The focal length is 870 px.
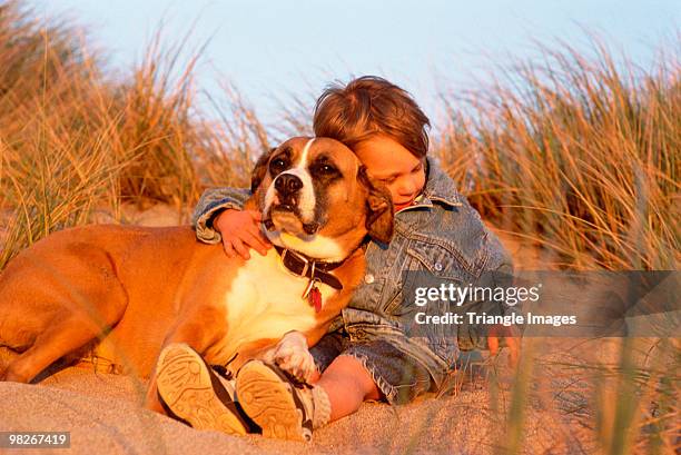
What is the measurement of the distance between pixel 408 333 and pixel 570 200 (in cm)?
258

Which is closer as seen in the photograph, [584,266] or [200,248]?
[200,248]

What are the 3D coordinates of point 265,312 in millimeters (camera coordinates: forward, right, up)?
(3854, -331, -373)

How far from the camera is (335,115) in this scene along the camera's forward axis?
4.24 m

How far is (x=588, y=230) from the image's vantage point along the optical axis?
19.0 feet

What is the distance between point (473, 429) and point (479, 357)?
58.9 inches

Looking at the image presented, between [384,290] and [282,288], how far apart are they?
545 mm

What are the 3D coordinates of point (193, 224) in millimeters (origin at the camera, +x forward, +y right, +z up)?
(4230, -714, 16)

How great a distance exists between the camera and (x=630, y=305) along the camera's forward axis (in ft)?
16.2

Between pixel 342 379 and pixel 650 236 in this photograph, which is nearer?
pixel 342 379

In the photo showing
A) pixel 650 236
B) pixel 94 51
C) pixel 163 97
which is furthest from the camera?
pixel 94 51

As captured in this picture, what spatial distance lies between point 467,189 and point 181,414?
14.1 feet

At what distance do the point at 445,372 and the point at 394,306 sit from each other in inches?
15.6

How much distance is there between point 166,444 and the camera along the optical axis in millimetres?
2637

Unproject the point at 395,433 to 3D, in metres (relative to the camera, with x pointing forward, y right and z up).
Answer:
(3.14, 0.20, -0.74)

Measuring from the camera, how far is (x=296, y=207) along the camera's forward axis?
363 cm

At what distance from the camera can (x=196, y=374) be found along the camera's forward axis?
3037mm

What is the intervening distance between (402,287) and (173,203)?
3.53 metres

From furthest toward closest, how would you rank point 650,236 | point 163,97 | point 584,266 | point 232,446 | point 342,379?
point 163,97 > point 584,266 > point 650,236 > point 342,379 > point 232,446

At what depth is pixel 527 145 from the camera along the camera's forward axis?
20.9 feet

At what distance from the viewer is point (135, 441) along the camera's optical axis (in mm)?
2627

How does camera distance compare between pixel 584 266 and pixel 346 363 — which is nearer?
pixel 346 363

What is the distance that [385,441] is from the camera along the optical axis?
3094mm
